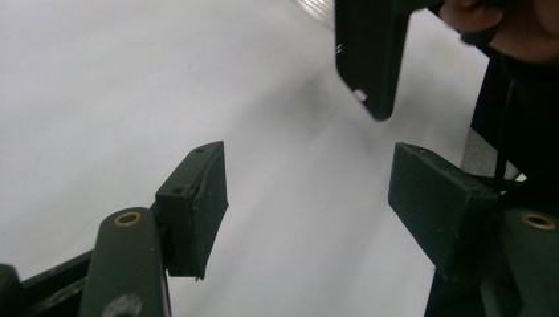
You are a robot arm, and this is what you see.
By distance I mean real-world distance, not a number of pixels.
The spot at pixel (72, 279) and the spot at pixel (254, 291): distance? No need to be exact.
A string stretched from the spot at pixel (72, 279) to the spot at pixel (254, 291) would measure 12 cm.

The spot at pixel (406, 301) and the spot at pixel (183, 194): distance? No need to be exact.
A string stretched from the spot at pixel (406, 301) to the spot at pixel (183, 194) would measure 19 cm.

The spot at pixel (43, 90) and the spot at pixel (114, 227): distance? No need to be exact.
A string stretched from the spot at pixel (43, 90) to the spot at pixel (114, 227) would measure 16 cm.

Which is farther from the spot the photo was taken from, the spot at pixel (183, 194) or the spot at pixel (406, 301)?
Out of the spot at pixel (183, 194) and the spot at pixel (406, 301), the one further from the camera is the spot at pixel (406, 301).

Would the spot at pixel (43, 90) be farther from the viewpoint than the spot at pixel (427, 85)?
No

